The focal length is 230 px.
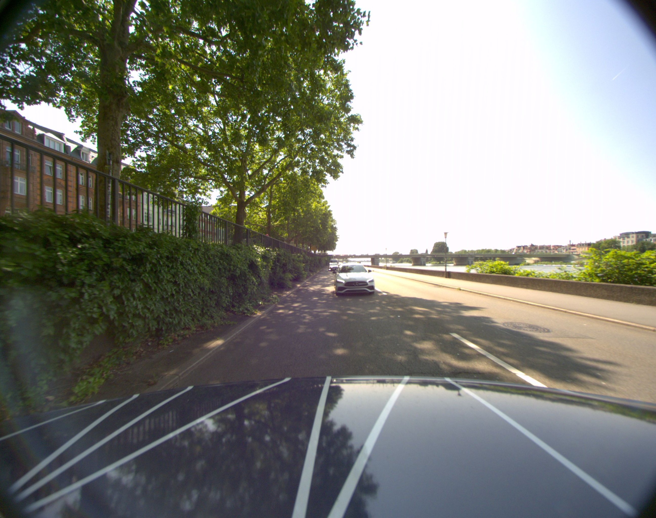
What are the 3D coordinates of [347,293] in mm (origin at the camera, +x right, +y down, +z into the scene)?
(930, 1646, 11829)

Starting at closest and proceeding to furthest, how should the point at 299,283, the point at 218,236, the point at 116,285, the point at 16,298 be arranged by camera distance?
the point at 16,298 < the point at 116,285 < the point at 218,236 < the point at 299,283

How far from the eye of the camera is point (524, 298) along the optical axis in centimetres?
971

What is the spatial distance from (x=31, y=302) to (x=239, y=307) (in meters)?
5.33

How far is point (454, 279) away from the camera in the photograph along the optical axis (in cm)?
1857

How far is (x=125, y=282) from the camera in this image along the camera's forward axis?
342cm

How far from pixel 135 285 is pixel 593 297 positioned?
552 inches

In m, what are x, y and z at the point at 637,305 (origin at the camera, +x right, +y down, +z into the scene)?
(9.94, 1.41, 7.44)

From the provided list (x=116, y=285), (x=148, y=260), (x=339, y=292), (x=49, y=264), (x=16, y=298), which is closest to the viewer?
(x=16, y=298)

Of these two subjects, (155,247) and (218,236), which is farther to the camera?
(218,236)

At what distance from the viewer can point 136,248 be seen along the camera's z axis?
3418 mm

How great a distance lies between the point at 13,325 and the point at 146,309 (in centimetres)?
174

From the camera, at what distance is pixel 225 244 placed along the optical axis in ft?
25.2

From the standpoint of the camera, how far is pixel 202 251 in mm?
5734

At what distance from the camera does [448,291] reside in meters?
13.1

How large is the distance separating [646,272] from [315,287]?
47.1 feet

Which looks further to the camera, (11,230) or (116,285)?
(116,285)

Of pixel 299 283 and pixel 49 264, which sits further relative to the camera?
pixel 299 283

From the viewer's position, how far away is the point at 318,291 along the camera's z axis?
44.3 ft

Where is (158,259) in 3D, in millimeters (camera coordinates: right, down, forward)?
(-2816, -37, 3795)

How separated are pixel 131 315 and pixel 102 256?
104 centimetres

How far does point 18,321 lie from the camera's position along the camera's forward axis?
83.5 inches

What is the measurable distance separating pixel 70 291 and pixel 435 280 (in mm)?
20310
